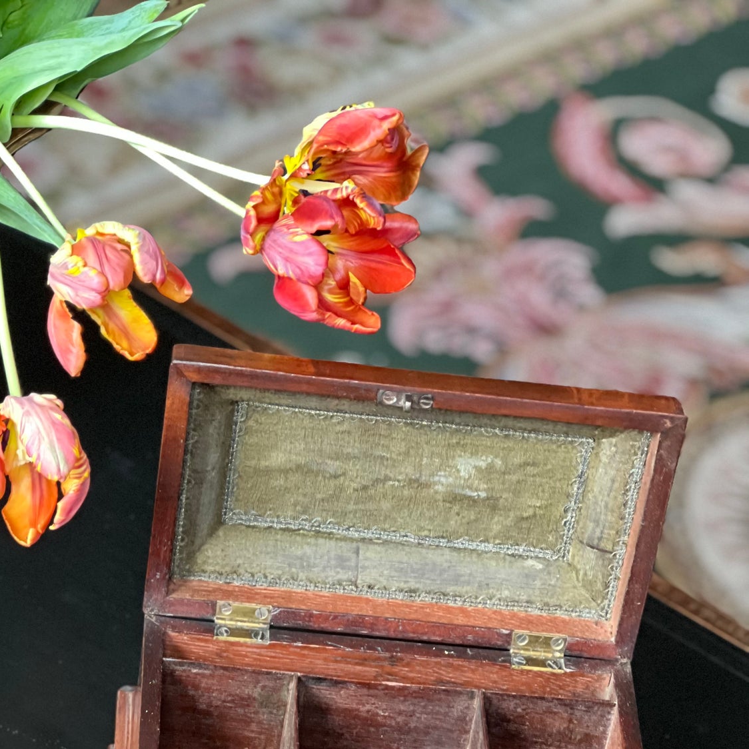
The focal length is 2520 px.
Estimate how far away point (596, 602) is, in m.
1.153
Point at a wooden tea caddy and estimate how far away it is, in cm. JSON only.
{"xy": [392, 686], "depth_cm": 114.5}
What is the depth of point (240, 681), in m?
1.141
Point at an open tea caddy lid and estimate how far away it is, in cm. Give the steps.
Location: (410, 505)
Endpoints: (160, 486), (661, 524)
Size in pixels = √((661 − 160)² + (524 − 486)²) = 502 px
True size ≈ 22.8 cm
Distance = focal length × true size / size in pixels = 2520 × 22.8 / 502 = 114.5 cm
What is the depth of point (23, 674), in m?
1.218
